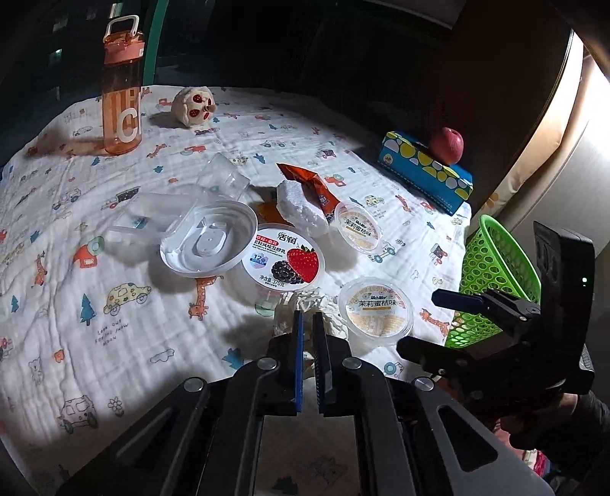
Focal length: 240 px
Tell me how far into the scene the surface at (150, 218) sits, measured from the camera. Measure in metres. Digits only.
0.217
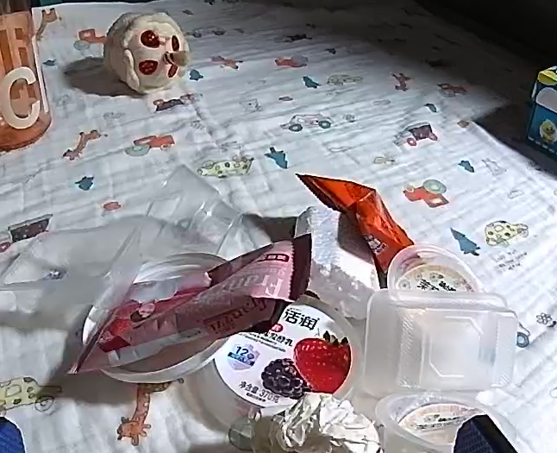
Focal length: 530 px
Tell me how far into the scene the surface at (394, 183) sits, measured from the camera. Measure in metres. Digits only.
0.443
